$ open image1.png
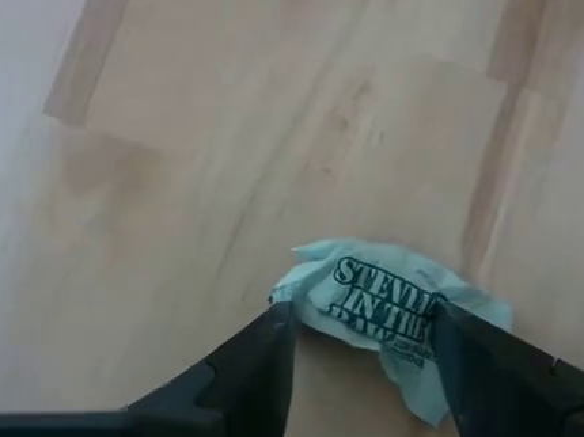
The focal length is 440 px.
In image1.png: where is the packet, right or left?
right
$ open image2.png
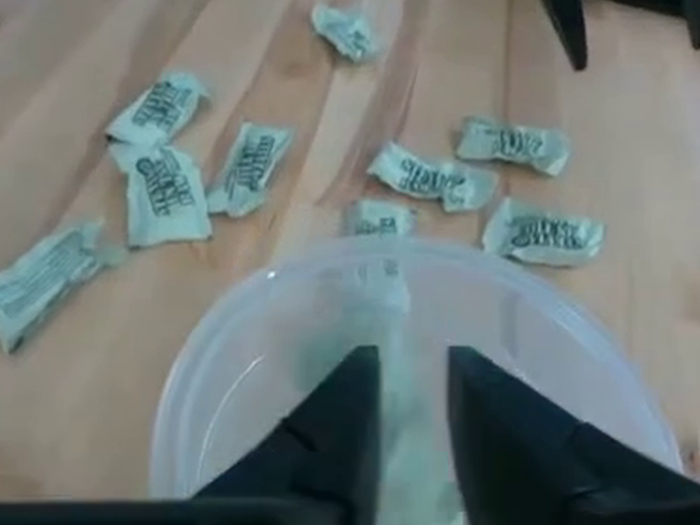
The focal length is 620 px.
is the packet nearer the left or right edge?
left
